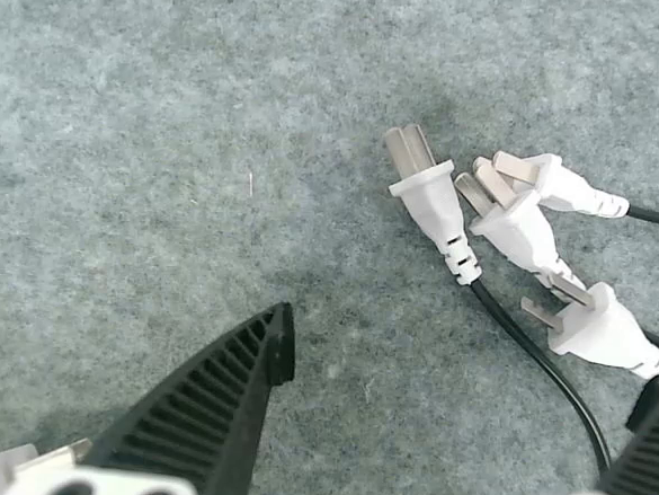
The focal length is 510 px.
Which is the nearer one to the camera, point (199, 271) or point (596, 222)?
point (199, 271)

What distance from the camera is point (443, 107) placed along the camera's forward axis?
0.599ft

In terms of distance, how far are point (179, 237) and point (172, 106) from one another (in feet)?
0.150

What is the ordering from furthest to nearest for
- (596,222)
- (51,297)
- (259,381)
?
1. (596,222)
2. (51,297)
3. (259,381)

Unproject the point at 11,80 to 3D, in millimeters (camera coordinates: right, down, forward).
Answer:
(-104, -55, 167)

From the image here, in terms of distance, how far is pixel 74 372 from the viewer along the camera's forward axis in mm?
148

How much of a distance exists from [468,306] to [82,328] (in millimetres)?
119

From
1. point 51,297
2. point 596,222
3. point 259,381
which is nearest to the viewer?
point 259,381

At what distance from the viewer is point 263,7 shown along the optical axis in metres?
0.185

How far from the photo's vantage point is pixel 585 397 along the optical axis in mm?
166

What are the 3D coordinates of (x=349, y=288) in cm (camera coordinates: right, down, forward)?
(0.7, 1.3, 16.4)

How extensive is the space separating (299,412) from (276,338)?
1.78 inches

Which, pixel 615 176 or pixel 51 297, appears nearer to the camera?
pixel 51 297

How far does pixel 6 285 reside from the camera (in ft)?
0.496

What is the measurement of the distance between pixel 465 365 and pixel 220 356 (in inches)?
3.43

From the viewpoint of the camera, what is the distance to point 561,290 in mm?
153

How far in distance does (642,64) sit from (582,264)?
0.088 meters

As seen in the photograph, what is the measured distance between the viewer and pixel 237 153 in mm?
170

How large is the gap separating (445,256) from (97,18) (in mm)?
145

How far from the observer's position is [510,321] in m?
0.165

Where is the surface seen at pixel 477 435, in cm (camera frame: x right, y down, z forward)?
(4.5, 5.8, 15.7)

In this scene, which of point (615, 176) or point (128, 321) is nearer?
point (128, 321)

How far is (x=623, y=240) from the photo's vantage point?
181 millimetres
